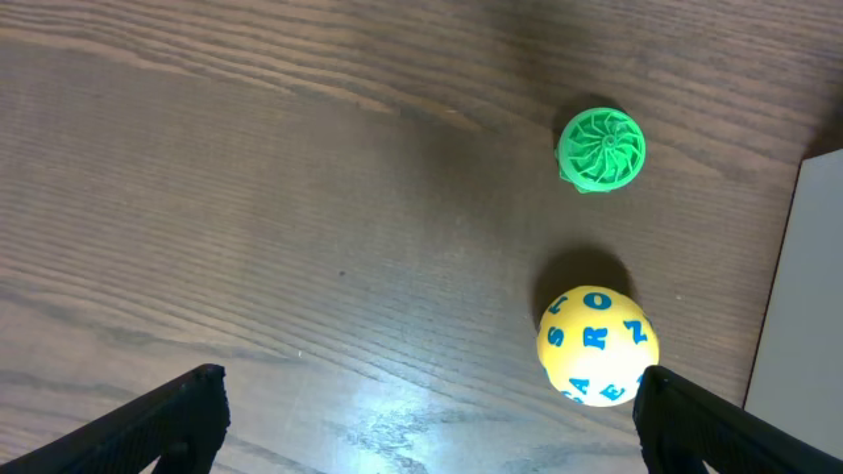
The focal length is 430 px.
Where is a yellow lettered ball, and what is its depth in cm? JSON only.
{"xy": [598, 341], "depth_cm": 21.8}
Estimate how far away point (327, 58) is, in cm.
30.5
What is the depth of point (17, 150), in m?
0.319
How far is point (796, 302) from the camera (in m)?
0.249
